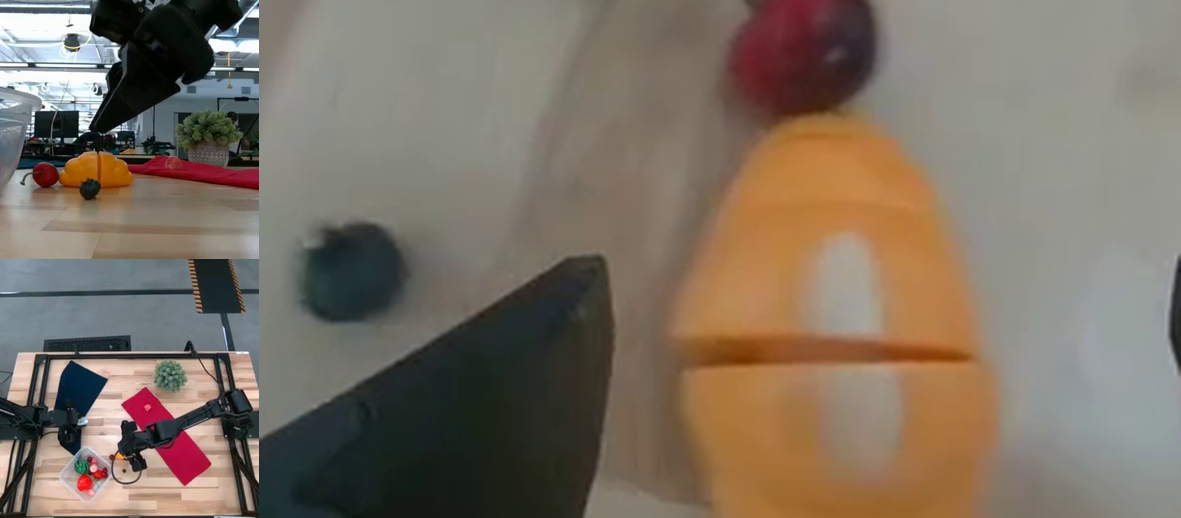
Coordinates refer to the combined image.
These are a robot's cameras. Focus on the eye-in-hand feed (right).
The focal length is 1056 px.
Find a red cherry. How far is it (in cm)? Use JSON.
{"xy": [809, 37], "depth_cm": 16.2}
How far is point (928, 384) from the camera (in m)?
0.13
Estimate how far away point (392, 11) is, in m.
0.17
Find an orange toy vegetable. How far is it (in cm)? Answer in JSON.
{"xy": [832, 371], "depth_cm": 12.6}
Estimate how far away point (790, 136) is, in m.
0.15
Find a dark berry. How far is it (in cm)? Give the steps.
Position in the image: (350, 268)
Edges: (298, 273), (408, 273)
Size in pixels = 408 - 298 = 110 px
Actual size ~ 1.5 cm
Depth = focal length * actual size / size in pixels = 1056 * 1.5 / 110 = 14.4 cm
